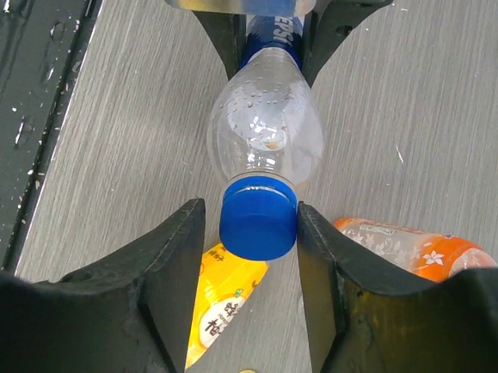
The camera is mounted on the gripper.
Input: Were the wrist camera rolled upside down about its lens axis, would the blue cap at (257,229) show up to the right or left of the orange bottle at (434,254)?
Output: Right
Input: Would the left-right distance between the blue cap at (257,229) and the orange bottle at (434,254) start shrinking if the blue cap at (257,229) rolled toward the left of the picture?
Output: No
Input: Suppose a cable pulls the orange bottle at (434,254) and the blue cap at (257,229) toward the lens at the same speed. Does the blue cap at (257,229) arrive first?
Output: Yes
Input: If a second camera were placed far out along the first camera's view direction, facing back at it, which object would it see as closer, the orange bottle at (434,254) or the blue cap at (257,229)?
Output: The orange bottle
